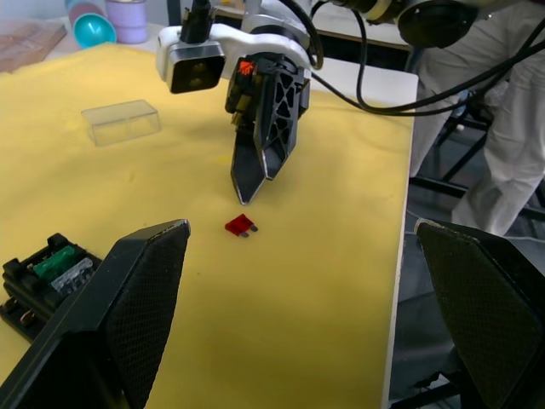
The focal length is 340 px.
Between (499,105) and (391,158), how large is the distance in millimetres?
892

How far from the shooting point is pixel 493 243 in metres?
0.075

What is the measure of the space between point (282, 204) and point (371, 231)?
2.81 inches

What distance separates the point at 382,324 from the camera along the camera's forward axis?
0.631 feet

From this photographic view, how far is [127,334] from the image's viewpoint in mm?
62

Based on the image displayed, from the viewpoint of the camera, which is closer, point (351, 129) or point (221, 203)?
point (221, 203)

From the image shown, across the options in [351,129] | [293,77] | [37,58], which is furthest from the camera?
[37,58]

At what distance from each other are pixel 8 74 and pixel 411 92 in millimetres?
564

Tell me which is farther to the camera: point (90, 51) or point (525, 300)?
point (90, 51)

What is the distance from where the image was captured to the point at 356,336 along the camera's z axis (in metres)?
0.185

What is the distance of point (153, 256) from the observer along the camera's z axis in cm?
7.4

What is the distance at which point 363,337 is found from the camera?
0.604 ft

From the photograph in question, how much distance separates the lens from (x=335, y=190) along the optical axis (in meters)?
0.290

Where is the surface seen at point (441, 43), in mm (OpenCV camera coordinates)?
(133, -127, 264)

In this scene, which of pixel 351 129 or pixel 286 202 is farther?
pixel 351 129

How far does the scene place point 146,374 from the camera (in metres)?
0.071

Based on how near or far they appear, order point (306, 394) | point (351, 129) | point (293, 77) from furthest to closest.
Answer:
point (351, 129)
point (293, 77)
point (306, 394)

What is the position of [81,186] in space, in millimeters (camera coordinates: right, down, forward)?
(-152, -13, 262)

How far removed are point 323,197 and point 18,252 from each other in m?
0.217

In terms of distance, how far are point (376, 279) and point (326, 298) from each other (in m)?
0.040

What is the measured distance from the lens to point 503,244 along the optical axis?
0.242 ft

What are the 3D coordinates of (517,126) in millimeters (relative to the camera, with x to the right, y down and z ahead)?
(691, -218, 946)

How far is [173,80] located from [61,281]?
0.156 metres
